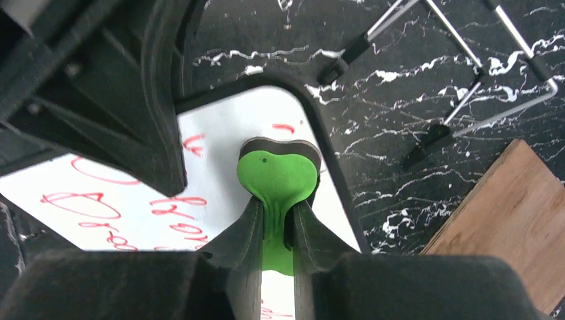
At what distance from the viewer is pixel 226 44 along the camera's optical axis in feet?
1.041

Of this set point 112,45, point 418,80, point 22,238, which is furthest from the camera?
point 418,80

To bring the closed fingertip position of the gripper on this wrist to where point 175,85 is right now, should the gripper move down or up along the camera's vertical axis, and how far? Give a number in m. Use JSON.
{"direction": "up", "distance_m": 0.050}

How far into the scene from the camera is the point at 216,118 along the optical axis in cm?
12.8

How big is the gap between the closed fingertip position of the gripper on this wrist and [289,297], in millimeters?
102

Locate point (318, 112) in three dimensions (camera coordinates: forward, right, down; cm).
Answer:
(12.3, 1.5, -2.2)

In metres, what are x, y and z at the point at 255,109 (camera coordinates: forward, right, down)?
(0.123, -0.012, -0.023)

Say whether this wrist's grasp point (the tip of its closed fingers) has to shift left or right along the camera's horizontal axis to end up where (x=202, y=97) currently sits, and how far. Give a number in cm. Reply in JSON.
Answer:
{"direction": "left", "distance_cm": 2.7}

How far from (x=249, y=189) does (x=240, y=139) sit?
0.024 meters

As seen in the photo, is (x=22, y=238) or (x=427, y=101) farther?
(x=427, y=101)

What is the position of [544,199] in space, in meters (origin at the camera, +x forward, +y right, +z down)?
(0.397, 0.363, 0.050)

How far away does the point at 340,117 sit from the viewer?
348 mm

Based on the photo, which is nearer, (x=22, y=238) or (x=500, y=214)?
(x=22, y=238)

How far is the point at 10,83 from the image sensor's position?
0.311 ft

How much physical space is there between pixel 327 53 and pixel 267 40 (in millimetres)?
72

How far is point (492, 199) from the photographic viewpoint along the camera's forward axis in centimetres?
38.3

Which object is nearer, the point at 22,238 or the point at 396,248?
the point at 22,238

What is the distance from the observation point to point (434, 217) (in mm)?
383

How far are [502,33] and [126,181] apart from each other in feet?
1.546

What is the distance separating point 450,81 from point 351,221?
304mm

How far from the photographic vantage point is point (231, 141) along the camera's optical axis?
135mm

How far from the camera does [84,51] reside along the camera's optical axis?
0.096 m

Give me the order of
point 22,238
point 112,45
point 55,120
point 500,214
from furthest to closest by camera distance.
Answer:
1. point 500,214
2. point 22,238
3. point 55,120
4. point 112,45

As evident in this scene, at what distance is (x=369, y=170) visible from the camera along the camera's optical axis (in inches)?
14.20

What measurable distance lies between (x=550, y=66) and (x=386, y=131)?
260mm

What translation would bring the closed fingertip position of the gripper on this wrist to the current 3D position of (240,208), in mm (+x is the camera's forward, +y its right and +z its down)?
(17, -17, 8)
